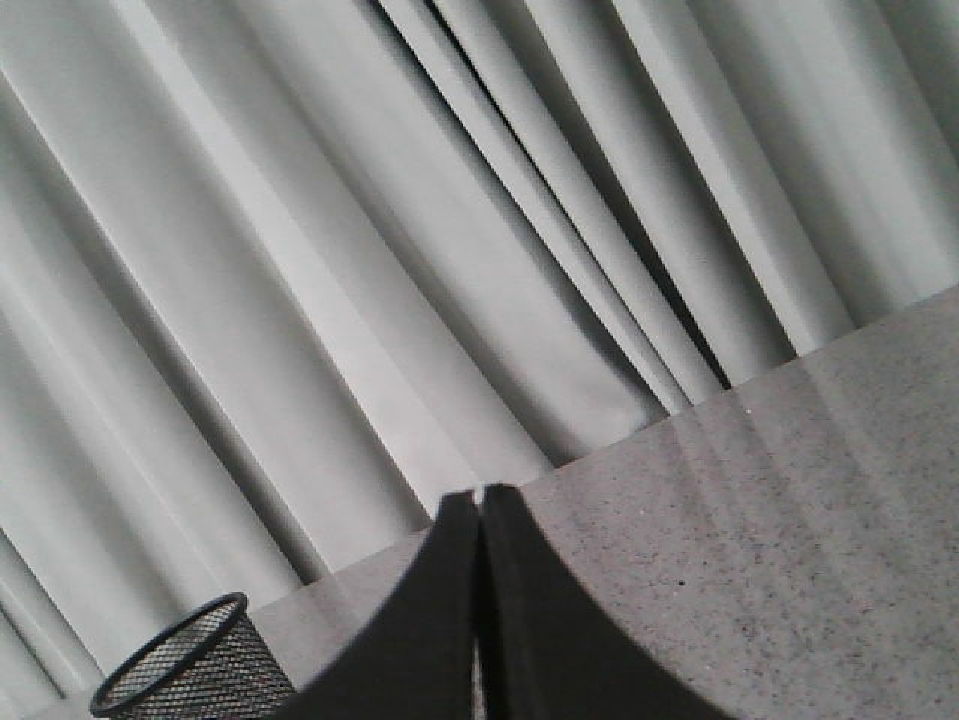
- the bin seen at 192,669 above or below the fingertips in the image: below
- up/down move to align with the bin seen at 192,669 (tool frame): down: 8.4 inches
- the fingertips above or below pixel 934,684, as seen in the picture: above
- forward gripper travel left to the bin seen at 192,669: 7.7 inches
